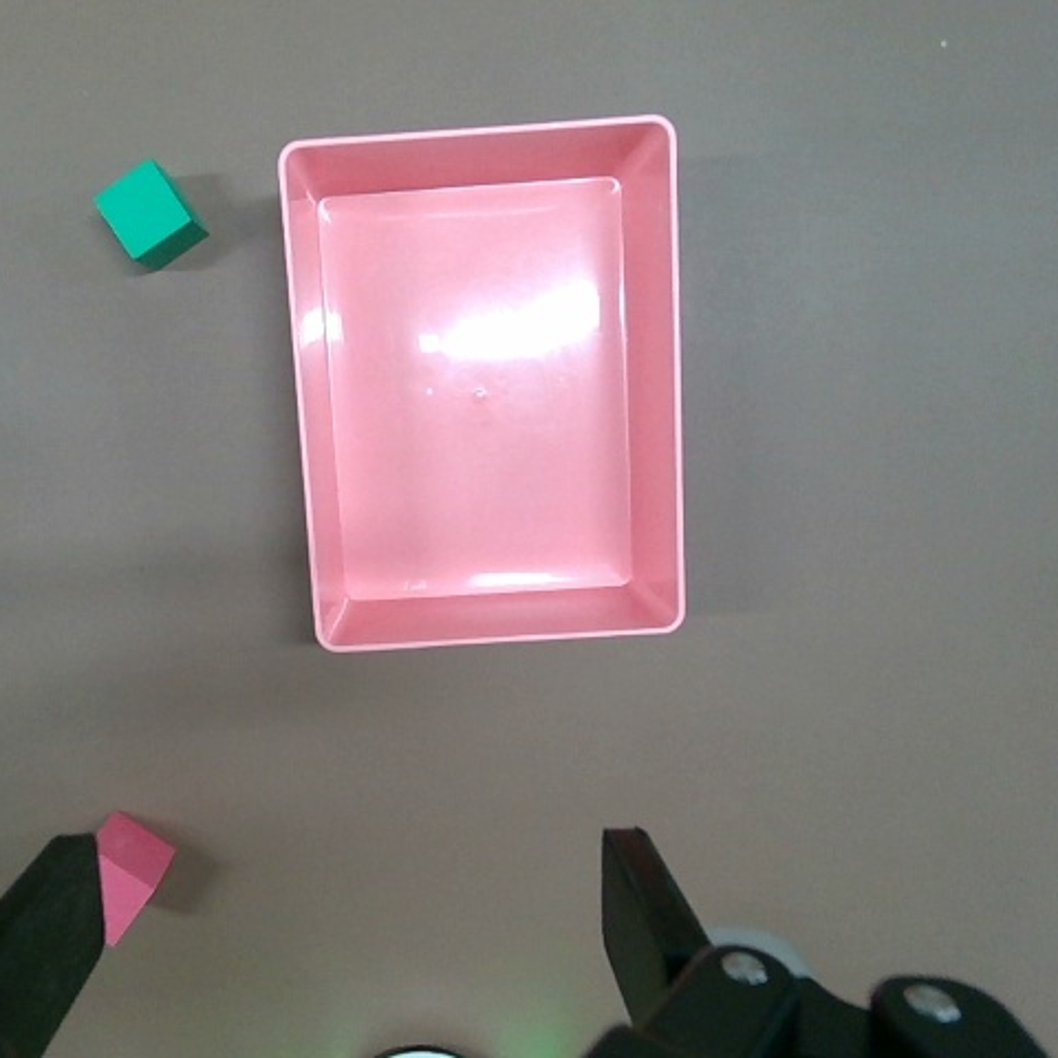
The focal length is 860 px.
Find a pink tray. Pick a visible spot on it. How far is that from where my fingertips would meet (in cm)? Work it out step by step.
Where the fingertips would meet: at (352, 843), depth ≈ 16.4 cm
Pink tray: at (483, 274), depth ≈ 61.2 cm
Ahead = object depth - fingertip depth = 61.2 - 16.4 = 44.8 cm
Right of the fingertips ≈ 6.4 cm
Down from the fingertips ≈ -24.5 cm
Total distance = √(ahead² + right² + down²) = √(44.8² + 6.4² + (-24.5)²) = 51.5 cm
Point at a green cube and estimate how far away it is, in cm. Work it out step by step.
Position in the image: (146, 210)
Edges: (119, 238), (182, 194)
Size in pixels = √((182 - 119)² + (238 - 194)²) = 77 px
True size ≈ 5.2 cm
Depth = focal length · true size / size in pixels = 860 · 5.2 / 77 = 58.1 cm
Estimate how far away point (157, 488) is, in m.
0.642
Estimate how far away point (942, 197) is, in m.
0.594
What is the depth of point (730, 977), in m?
0.102
